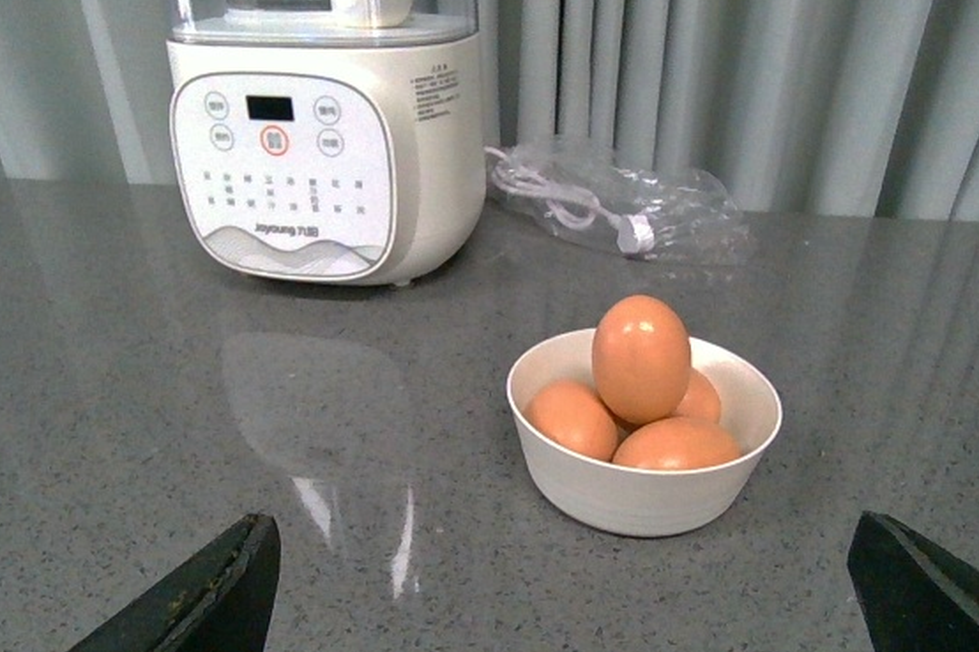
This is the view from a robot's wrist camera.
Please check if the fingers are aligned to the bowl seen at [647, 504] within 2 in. No
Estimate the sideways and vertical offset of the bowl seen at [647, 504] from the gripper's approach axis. 51 mm right; 111 mm down
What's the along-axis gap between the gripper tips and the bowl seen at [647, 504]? ~137 mm
